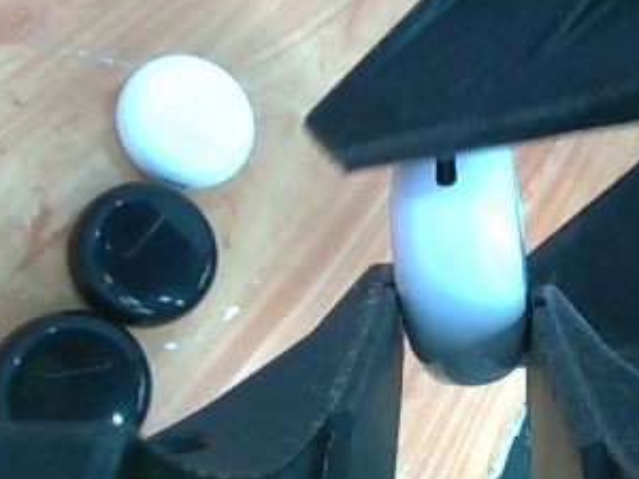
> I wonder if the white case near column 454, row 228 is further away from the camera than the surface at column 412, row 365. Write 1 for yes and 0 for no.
0
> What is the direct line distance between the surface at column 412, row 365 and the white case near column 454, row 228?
About 24.6 cm
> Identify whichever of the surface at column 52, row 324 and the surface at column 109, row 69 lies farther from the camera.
The surface at column 109, row 69
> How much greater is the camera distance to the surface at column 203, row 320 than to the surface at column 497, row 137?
About 20.4 cm
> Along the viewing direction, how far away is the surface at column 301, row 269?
About 34.0 cm
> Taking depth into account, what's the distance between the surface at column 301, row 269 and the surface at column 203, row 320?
About 4.7 cm
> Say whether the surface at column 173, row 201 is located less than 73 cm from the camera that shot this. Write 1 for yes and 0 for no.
1
